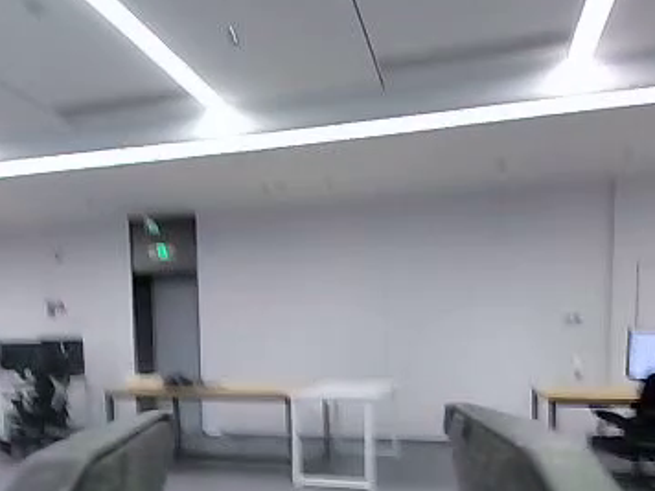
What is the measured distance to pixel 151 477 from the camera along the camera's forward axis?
3.35 inches

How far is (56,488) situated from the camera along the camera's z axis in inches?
2.58

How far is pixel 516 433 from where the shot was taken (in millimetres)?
76

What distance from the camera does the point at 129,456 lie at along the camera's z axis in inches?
3.05

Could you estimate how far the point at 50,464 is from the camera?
7.1 centimetres

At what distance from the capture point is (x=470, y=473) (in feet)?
0.271

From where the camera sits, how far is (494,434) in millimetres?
77

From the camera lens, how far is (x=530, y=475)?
66 millimetres

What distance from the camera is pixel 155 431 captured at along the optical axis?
0.089 meters
